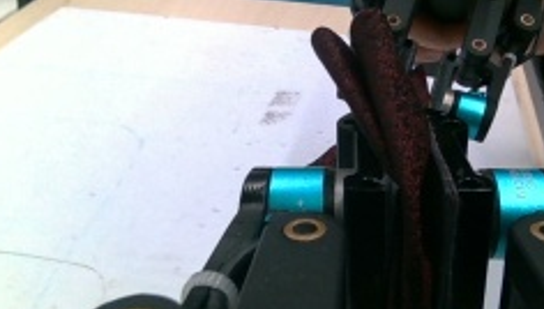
distance camera to the spot at pixel (42, 240) (inches) = 13
the spot at pixel (224, 277) distance from lens (inches) = 3
the spot at pixel (95, 284) depth from viewpoint (inches) = 12
the spot at pixel (303, 109) camera range (inches) = 17
